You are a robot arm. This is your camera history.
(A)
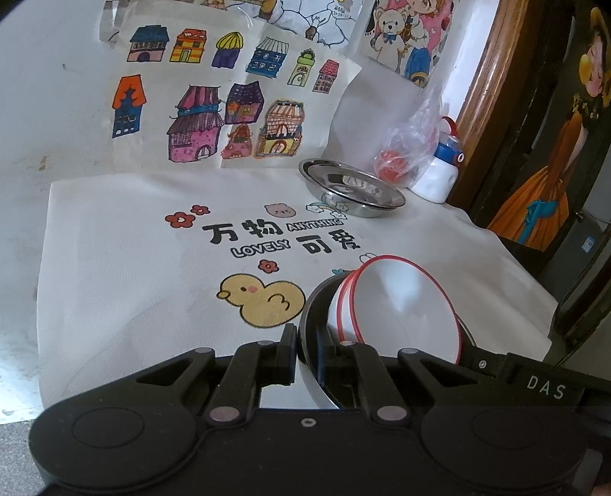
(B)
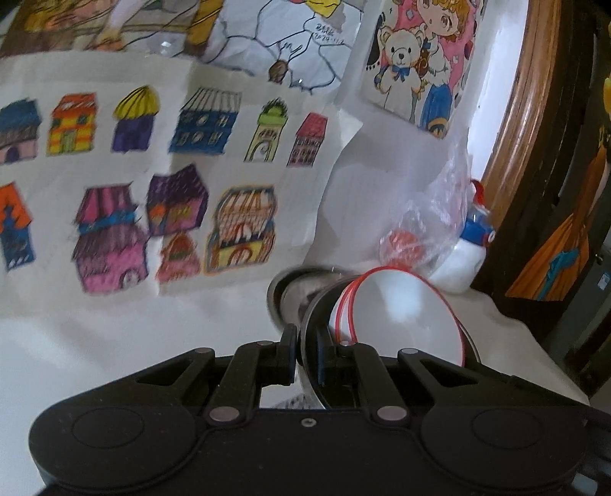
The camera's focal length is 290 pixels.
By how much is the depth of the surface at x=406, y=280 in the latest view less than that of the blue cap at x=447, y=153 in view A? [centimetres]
34.4 cm.

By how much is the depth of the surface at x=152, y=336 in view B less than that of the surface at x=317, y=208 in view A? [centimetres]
15.8 cm.

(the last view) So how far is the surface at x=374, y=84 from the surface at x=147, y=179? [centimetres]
26.8 cm.

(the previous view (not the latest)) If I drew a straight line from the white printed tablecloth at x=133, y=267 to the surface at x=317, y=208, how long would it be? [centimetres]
25.2 cm.

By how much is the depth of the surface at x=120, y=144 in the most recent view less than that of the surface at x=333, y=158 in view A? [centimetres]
36.1 cm.

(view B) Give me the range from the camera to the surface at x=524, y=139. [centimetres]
38.3 cm.

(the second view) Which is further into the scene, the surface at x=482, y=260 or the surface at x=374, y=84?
The surface at x=482, y=260.

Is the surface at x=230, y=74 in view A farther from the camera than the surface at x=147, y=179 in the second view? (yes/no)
Yes.

